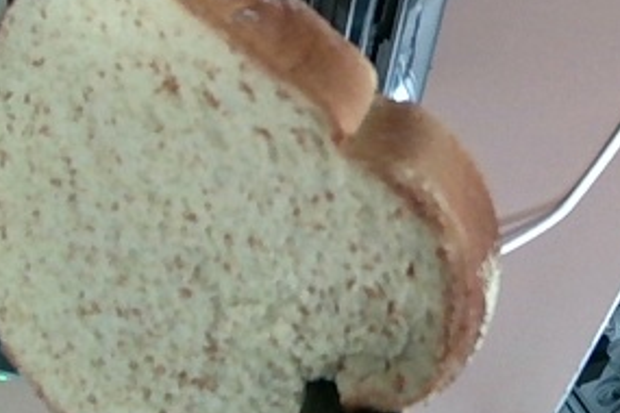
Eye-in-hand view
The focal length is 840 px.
Tell me the width of the bread @ (190, 255) in the real world. Use cm. No need to be exact.
Answer:
11 centimeters
The bread @ (190, 255) — depth, in cm? No need to be exact.
Answer:
15 centimeters
